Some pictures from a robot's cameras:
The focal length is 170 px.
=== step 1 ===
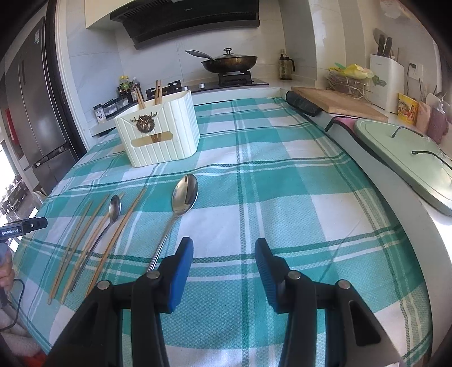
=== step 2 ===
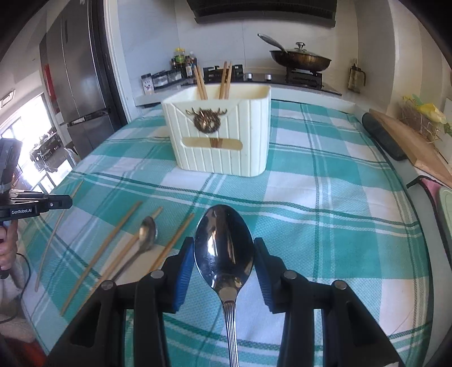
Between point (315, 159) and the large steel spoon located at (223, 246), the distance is 10.8 inches.
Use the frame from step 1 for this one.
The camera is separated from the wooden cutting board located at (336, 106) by 11.8 inches.
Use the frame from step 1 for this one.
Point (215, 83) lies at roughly 36.1 inches from the camera.
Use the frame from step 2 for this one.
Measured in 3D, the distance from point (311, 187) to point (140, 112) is 36.0 inches.
